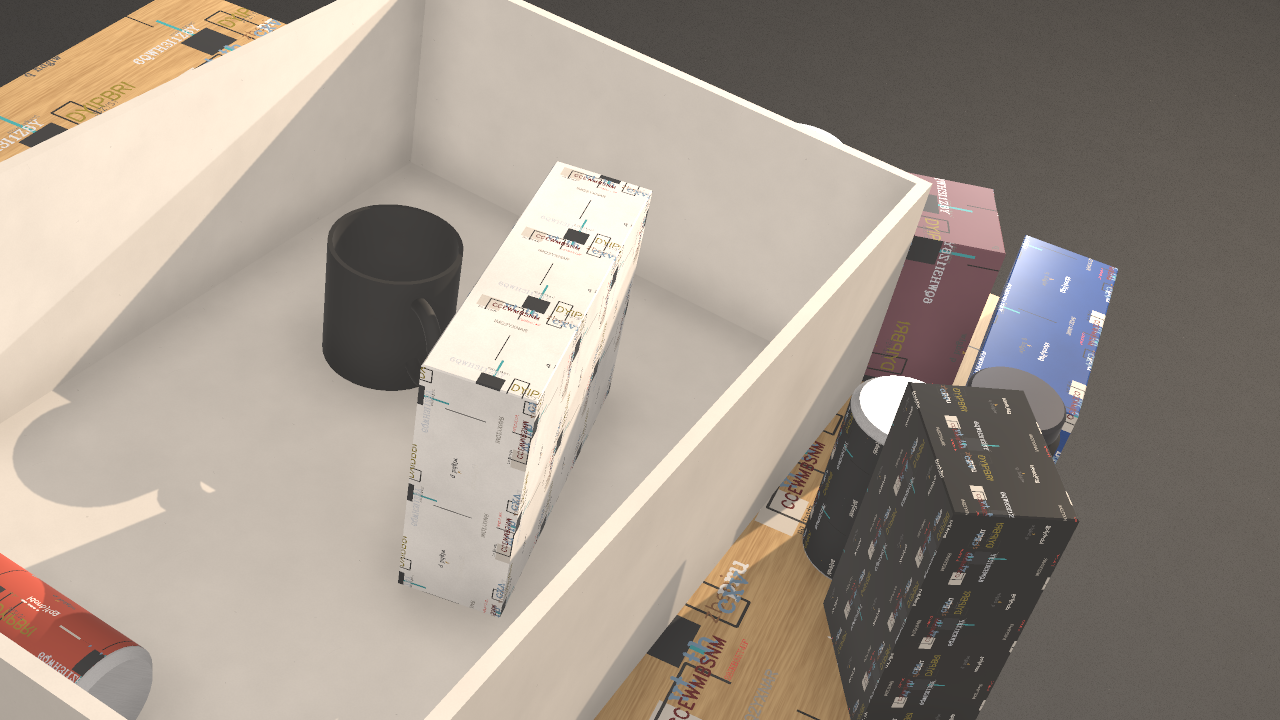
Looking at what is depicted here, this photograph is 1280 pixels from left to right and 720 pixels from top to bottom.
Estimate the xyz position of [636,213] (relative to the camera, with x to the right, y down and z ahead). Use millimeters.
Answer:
(-2, -86, 869)

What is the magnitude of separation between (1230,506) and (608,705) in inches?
67.53

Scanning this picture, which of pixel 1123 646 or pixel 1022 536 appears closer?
pixel 1022 536

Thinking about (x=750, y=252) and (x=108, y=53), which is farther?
(x=108, y=53)

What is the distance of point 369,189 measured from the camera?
1.125 meters

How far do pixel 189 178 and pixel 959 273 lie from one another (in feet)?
1.644

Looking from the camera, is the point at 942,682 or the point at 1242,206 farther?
the point at 1242,206

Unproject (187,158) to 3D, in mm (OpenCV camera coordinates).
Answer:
(-279, -124, 919)

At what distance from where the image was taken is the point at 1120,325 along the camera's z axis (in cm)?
257.5

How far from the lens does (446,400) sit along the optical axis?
2.441 ft

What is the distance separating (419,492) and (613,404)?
0.225 metres

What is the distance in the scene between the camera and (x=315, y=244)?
106.2cm

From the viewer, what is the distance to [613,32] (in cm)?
306.9

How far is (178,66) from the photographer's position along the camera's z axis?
3.985 ft

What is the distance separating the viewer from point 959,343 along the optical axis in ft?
3.369

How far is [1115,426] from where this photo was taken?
235.6 centimetres

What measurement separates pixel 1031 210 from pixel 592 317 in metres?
2.160
